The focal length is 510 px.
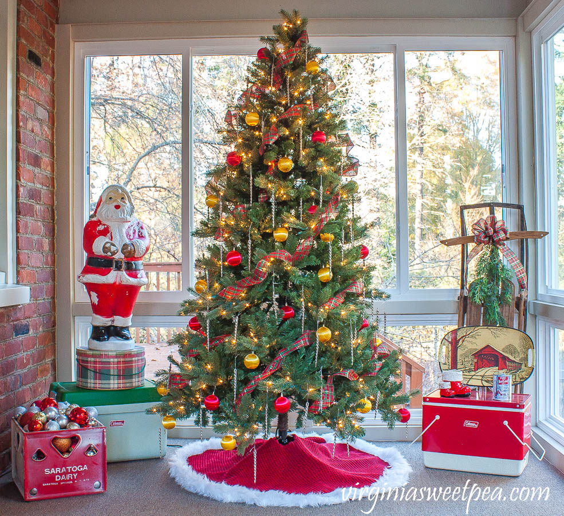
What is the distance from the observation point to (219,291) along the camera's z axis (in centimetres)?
228

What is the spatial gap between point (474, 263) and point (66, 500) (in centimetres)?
252

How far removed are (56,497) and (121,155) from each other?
1.92 m

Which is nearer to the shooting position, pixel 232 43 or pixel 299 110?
pixel 299 110

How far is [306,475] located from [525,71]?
2581 millimetres

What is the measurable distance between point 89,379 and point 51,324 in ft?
1.87

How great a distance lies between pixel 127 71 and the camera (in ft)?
10.3

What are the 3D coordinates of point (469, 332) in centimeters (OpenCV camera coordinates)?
(103, 41, 278)

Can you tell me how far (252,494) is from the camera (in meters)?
2.18

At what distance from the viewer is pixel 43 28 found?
295 cm

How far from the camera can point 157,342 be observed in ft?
10.3

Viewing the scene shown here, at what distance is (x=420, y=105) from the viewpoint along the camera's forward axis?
3.12m

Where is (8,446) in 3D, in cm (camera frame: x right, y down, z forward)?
(-138, 95, 255)

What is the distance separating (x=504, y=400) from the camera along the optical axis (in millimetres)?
2457

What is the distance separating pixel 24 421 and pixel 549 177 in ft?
9.81

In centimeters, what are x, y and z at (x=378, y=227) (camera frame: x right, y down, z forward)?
(59, -18, 311)

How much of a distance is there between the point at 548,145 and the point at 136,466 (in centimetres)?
284

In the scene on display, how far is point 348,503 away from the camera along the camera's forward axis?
2168mm

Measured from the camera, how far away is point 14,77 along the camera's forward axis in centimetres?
266

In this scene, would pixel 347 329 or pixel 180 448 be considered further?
pixel 180 448

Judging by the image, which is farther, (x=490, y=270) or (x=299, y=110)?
(x=490, y=270)
